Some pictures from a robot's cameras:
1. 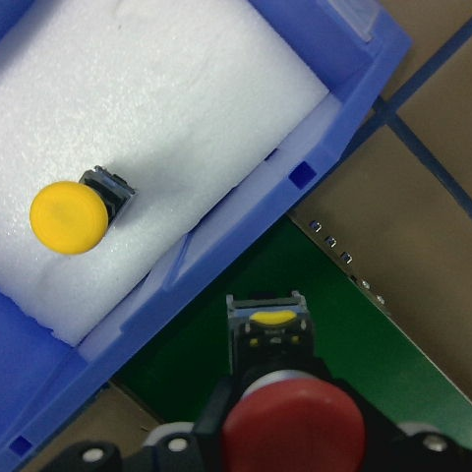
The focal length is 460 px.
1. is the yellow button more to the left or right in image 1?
Left.
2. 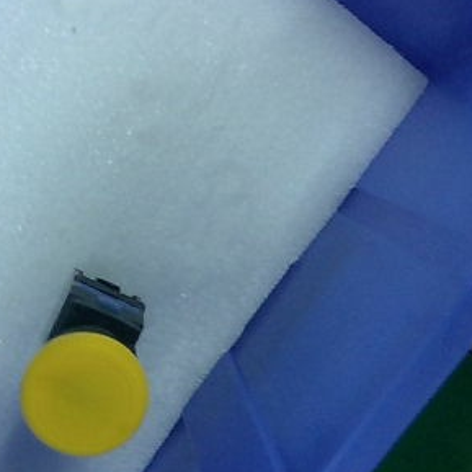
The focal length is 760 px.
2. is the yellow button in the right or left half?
Left.
